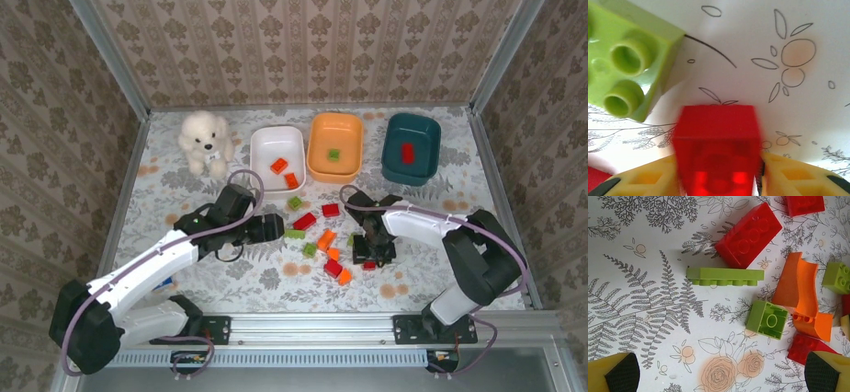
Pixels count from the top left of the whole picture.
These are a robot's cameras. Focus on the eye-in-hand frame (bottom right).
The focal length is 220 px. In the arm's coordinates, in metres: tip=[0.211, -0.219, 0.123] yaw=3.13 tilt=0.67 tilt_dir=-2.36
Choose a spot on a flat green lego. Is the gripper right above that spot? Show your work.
Flat green lego: pixel (725, 276)
Where the gripper would land: (658, 322)
Offset right in the image ≈ 0.048 m
Offset up in the image ≈ 0.039 m
Image right, in the arm's axes = (cos(yaw), sin(yaw)) = (cos(3.13), sin(3.13)) = (-1.000, 0.012)
Image up, in the arm's axes = (-sin(yaw), cos(yaw)) = (-0.012, -1.000)
Move = offset right × image right + offset up × image up = 0.048 × (-1.000, 0.012) + 0.039 × (-0.012, -1.000) = (-0.048, -0.038) m
New position = tip + move = (0.211, -0.219) + (-0.048, -0.038) = (0.163, -0.257) m
Length of the move = √((-0.048)² + (-0.038)²) = 0.061 m
Lined up (within 0.02 m)? 0.061 ≥ 0.02, so no
